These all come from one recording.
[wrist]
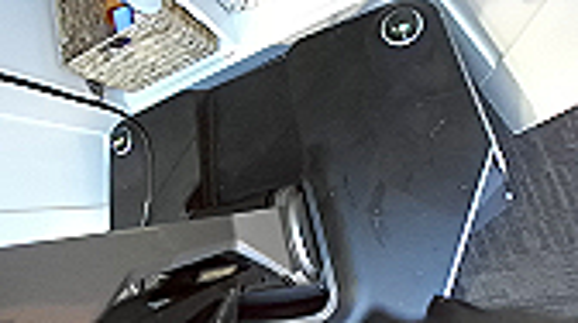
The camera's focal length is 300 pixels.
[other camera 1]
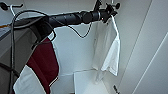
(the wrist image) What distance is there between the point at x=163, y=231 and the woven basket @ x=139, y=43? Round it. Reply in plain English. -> It comes to 23 inches.
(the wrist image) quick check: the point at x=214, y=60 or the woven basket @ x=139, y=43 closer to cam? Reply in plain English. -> The woven basket @ x=139, y=43, it seems.
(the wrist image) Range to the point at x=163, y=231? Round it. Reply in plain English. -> I'd estimate 8 inches.
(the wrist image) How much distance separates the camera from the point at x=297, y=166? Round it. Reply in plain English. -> Its depth is about 19 inches.
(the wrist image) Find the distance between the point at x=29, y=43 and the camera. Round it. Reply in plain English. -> Maybe 27 inches.
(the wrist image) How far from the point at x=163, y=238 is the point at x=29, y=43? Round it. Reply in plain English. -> My estimate is 30 inches.
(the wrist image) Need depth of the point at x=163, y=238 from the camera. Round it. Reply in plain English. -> Estimated at 8 inches.
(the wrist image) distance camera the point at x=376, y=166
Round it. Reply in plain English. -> Roughly 16 inches from the viewpoint.
